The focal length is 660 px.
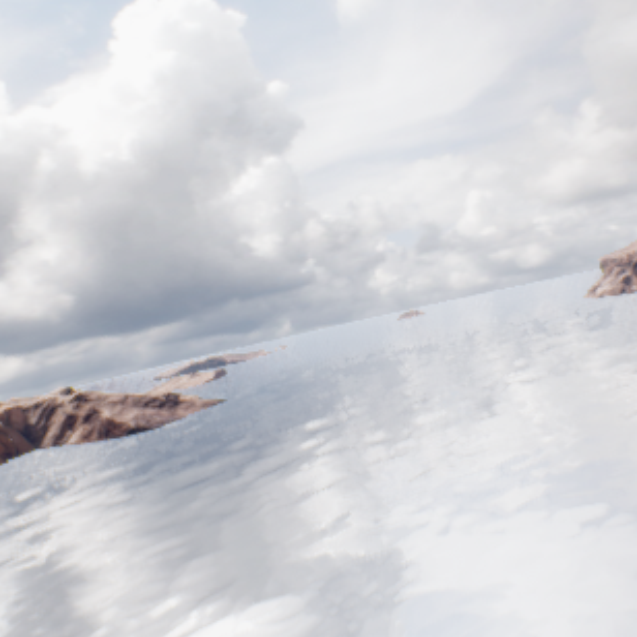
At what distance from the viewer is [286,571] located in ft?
144

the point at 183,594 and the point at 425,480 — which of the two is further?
the point at 425,480

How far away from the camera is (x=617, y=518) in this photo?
3857 centimetres

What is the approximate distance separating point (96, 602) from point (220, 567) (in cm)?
795

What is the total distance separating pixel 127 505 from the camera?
73.2m

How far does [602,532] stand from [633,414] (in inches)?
989

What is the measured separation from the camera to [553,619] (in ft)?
99.3

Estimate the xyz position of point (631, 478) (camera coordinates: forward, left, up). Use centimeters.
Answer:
(4396, -2068, -1021)

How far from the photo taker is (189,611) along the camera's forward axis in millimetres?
41798

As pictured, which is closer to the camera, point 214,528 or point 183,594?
point 183,594

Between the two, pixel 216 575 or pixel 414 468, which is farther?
pixel 414 468

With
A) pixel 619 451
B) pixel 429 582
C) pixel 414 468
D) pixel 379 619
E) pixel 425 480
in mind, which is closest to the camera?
pixel 379 619

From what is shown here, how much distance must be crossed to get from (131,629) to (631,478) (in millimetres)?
31729

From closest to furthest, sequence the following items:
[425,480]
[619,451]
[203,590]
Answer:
[203,590], [619,451], [425,480]

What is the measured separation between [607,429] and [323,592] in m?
30.1

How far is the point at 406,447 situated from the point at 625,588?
37135 millimetres

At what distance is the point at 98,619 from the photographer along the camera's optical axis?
145 ft

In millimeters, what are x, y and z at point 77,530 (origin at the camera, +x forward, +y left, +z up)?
(68035, 22151, -19135)

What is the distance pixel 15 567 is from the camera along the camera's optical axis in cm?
6048

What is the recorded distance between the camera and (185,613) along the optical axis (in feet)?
137

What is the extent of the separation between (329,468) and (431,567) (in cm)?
2887

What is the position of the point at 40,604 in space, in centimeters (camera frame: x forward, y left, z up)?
(4964, 1830, -1860)

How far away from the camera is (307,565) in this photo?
4388 centimetres
